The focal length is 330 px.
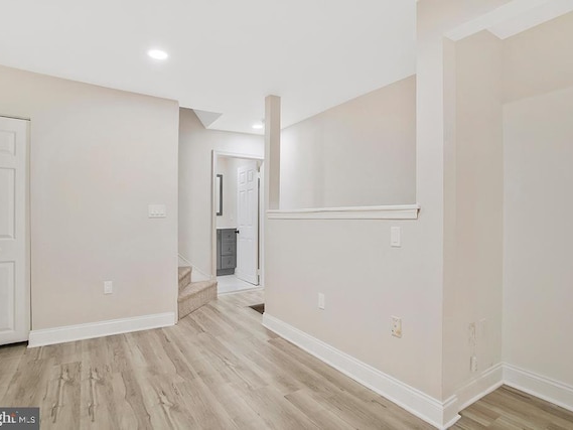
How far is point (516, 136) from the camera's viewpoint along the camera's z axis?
2.20 m

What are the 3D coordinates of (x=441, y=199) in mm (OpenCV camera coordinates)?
(856, -83, 1781)

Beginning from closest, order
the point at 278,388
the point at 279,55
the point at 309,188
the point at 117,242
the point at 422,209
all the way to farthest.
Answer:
the point at 422,209 → the point at 278,388 → the point at 279,55 → the point at 117,242 → the point at 309,188

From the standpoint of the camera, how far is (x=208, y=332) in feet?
10.8

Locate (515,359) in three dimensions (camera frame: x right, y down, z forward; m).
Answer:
(1.57, 0.99, 2.21)

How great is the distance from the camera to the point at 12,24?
2216 millimetres

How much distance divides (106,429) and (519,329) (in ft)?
8.62

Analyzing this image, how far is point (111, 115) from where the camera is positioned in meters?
3.27

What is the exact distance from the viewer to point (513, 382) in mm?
2194

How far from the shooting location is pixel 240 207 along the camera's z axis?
6.09m

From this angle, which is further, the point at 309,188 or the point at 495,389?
the point at 309,188

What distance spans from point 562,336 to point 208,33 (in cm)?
306

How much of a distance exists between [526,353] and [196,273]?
12.6 feet

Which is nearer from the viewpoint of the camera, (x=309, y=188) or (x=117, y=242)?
(x=117, y=242)

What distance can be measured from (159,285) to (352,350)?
2184 millimetres

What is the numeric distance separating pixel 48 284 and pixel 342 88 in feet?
11.0

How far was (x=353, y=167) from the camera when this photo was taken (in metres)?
3.59

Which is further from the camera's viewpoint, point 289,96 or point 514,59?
point 289,96

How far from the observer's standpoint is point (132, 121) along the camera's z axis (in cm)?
337

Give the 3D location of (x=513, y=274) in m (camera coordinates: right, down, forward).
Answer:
(1.56, 0.41, 2.22)

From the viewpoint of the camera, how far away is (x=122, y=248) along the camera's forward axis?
3.33 metres

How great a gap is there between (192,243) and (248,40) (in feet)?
9.91

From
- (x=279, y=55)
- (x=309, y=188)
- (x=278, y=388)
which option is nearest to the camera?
(x=278, y=388)
